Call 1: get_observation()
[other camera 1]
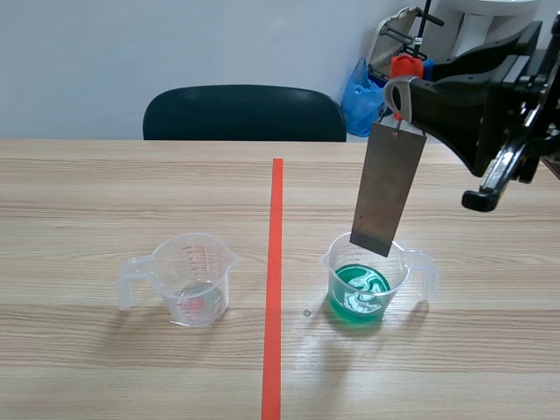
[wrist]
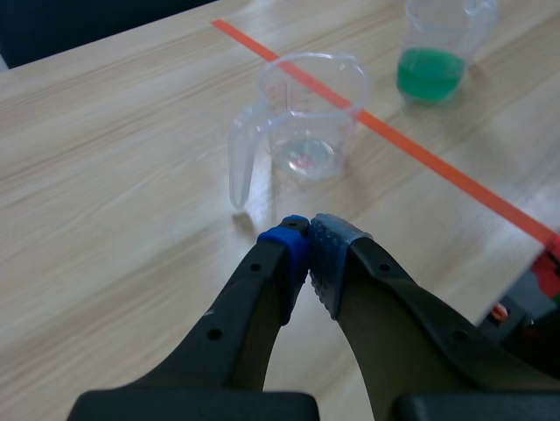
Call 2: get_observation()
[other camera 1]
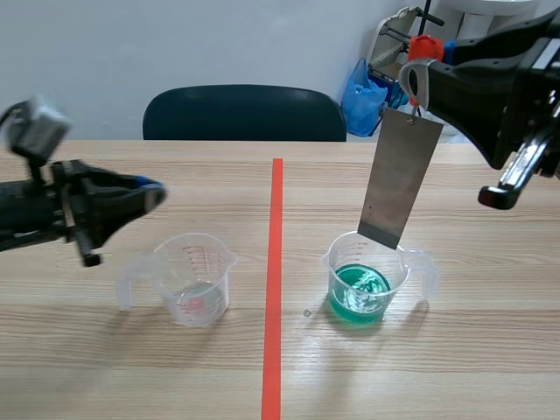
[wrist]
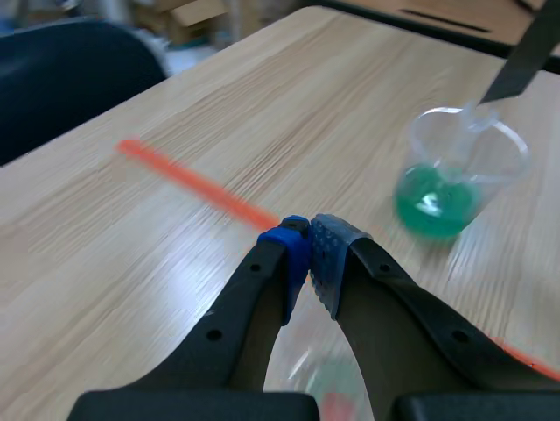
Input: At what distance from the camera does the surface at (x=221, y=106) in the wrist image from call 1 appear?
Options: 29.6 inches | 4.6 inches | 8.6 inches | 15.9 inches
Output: 15.9 inches
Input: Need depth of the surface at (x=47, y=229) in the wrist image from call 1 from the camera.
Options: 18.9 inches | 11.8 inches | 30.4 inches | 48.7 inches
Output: 11.8 inches
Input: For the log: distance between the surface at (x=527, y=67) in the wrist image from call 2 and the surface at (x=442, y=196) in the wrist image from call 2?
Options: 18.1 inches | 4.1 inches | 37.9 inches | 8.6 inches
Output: 4.1 inches
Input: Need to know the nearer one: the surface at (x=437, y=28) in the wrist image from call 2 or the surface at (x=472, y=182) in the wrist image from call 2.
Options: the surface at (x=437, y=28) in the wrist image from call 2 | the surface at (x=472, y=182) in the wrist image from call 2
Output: the surface at (x=472, y=182) in the wrist image from call 2
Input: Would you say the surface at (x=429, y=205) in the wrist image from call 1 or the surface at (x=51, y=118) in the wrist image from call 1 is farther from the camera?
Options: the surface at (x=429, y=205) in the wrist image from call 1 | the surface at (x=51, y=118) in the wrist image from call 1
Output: the surface at (x=51, y=118) in the wrist image from call 1
